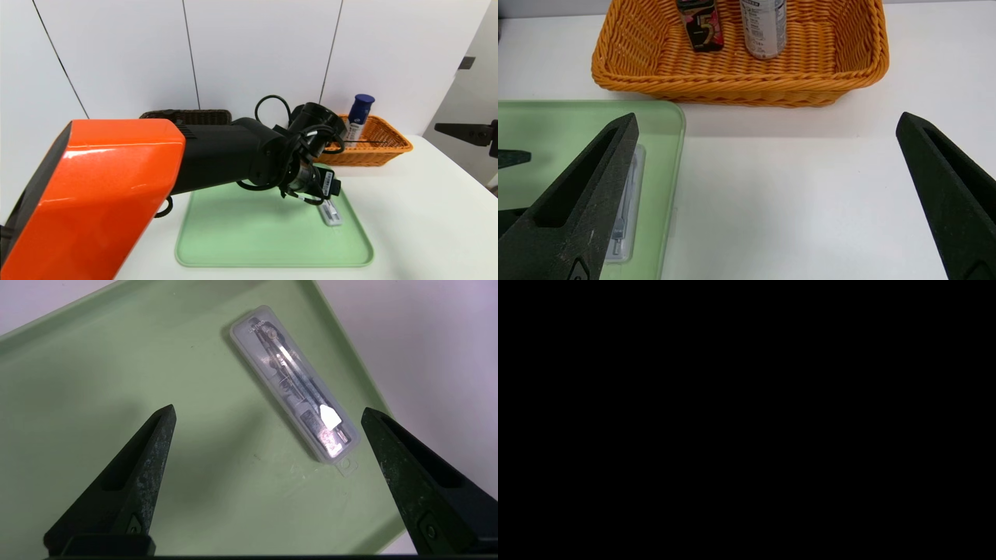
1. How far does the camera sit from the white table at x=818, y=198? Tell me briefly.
That's 346 mm.
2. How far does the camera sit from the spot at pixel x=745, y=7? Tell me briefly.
That's 353 mm.
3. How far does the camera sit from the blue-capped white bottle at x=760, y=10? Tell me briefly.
That's 348 mm.
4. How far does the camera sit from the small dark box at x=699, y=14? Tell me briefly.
That's 380 mm.
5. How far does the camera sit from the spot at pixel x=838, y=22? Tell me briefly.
That's 424 mm.
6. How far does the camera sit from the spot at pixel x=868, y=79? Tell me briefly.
That's 303 mm.
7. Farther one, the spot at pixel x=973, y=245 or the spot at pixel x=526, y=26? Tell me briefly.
The spot at pixel x=526, y=26 is the more distant one.
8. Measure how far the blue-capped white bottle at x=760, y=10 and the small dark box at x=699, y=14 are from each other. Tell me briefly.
My estimate is 76 mm.
